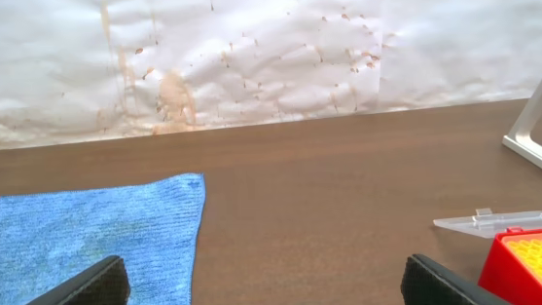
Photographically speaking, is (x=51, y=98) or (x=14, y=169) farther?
(x=51, y=98)

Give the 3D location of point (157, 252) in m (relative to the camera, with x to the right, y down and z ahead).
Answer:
(-0.125, 0.110, 0.338)

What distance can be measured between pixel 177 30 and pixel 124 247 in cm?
37.7

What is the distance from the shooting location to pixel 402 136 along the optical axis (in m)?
0.545

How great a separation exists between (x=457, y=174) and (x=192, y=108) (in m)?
0.456

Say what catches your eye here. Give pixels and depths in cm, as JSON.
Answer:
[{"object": "crumpled white backdrop", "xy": [245, 50], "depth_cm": 57.1}, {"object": "tip box", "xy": [536, 265], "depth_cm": 23.7}, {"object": "cloth", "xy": [70, 245], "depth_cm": 35.4}]

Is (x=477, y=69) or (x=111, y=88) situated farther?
(x=477, y=69)

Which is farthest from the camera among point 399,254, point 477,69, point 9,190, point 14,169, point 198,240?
point 477,69

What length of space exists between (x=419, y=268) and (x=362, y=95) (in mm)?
577

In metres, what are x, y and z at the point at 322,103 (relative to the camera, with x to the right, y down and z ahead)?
(0.101, -0.095, 0.628)

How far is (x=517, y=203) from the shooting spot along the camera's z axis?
38.2 centimetres

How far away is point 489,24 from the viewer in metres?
0.594

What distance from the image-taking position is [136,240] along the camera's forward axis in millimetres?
356

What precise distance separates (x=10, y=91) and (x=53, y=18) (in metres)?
0.167

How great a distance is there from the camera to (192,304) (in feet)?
0.925

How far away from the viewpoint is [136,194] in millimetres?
436

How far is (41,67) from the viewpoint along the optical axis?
0.551 m

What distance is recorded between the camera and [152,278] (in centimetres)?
30.7
